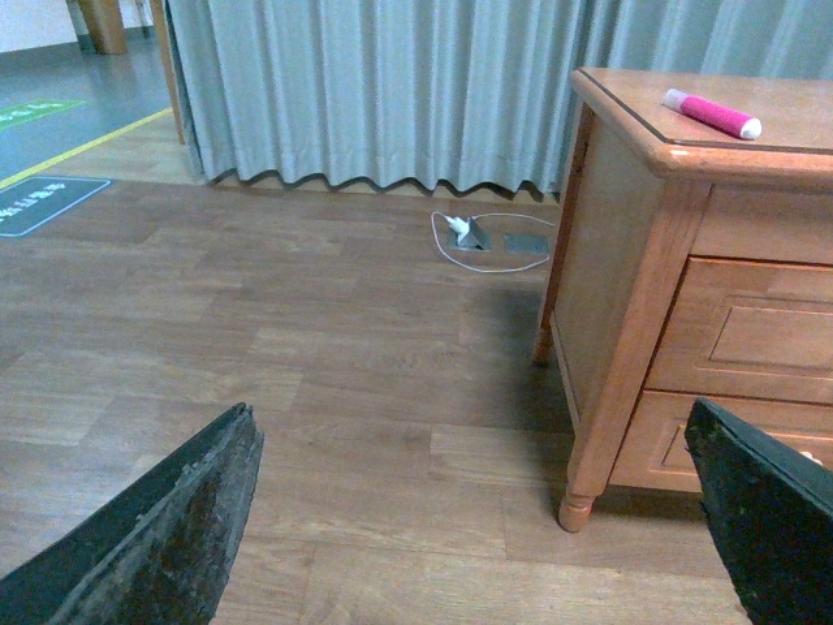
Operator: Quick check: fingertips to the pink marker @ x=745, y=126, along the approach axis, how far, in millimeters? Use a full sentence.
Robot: The forward offset of the pink marker @ x=745, y=126 from the gripper's fingertips along the approach axis is 336 millimeters.
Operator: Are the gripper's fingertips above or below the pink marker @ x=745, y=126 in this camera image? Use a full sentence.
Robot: In the camera image, the gripper's fingertips are below the pink marker @ x=745, y=126.
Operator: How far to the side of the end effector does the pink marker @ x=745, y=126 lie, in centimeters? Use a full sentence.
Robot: I need to move sideways to line up with the pink marker @ x=745, y=126, and the move is 24.2 centimeters to the right.
